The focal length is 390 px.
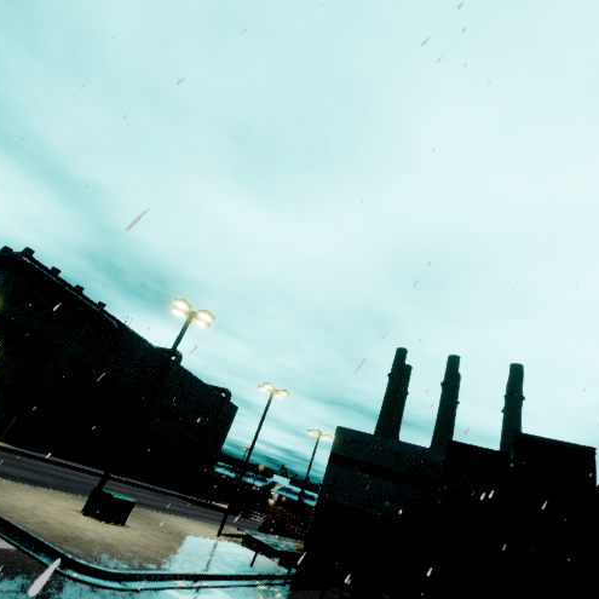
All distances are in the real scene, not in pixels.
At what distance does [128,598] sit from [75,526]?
541 cm

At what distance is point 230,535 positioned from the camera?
2439 cm

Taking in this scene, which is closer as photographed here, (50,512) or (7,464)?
(50,512)

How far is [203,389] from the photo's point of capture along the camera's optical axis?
58922mm

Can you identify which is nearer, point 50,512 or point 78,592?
point 78,592

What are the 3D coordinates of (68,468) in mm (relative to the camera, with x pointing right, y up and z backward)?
(-20979, -15609, -35702)

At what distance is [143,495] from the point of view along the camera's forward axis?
36.1 meters

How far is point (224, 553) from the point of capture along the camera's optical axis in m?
18.9

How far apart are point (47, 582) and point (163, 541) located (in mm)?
8814

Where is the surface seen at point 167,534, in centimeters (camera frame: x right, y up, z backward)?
(-634, -1144, -1865)

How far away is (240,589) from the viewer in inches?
559

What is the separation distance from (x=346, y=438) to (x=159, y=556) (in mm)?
24051

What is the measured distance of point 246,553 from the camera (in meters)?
21.4

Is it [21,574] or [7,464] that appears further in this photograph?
[7,464]

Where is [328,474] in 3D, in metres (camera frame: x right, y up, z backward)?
(2.66, -15.90, -34.19)

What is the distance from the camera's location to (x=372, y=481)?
1292 inches

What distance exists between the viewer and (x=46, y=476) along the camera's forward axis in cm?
2585

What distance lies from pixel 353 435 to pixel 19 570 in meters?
29.6

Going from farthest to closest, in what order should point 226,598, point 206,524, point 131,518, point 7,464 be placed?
point 206,524 → point 7,464 → point 131,518 → point 226,598

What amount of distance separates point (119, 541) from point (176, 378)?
41147mm

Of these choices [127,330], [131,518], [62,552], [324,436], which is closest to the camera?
[62,552]

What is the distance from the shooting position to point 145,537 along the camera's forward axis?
16.0 m

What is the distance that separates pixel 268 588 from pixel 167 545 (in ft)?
15.1
